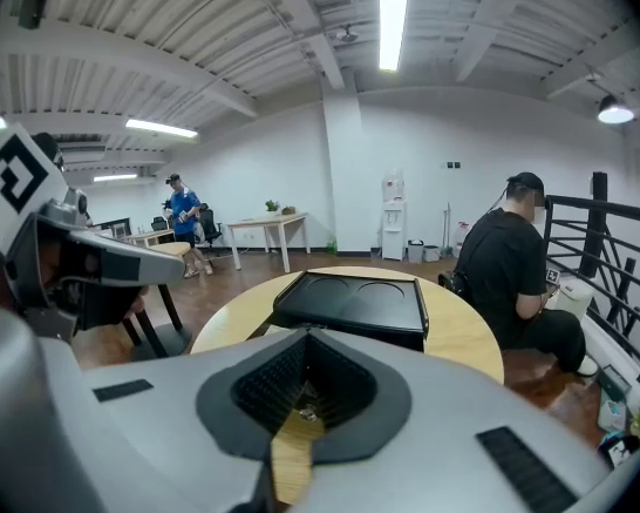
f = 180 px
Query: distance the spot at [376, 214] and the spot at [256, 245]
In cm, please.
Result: ~242 cm
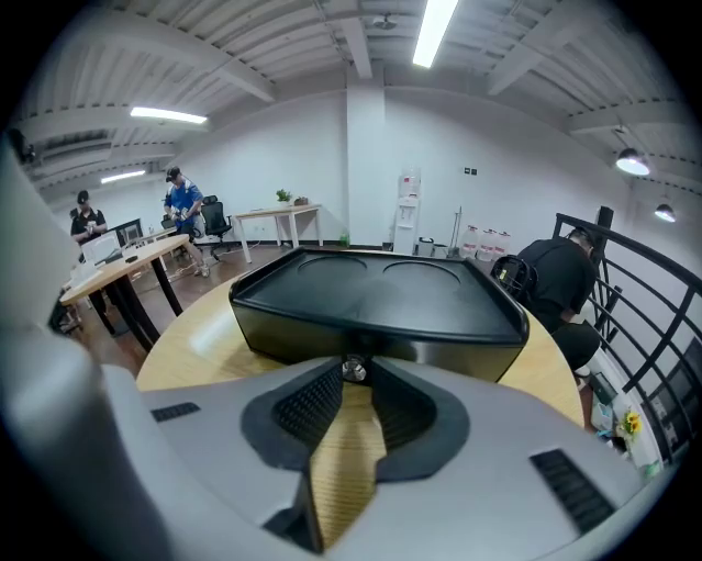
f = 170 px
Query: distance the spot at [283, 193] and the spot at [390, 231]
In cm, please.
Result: ~177 cm
